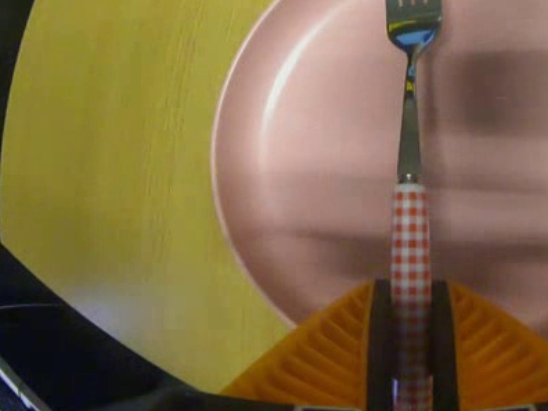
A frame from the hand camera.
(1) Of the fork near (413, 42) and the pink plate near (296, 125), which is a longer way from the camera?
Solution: The pink plate, I'd say.
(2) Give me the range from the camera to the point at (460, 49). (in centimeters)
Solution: It's 16.7 centimeters away.
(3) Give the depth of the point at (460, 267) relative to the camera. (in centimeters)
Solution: 17.7 centimeters.
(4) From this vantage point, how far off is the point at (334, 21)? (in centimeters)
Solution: Estimated at 19.7 centimeters.
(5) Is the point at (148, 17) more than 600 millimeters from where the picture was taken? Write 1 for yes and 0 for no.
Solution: 0
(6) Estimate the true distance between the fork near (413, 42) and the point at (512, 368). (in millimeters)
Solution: Best guess: 141 millimeters.
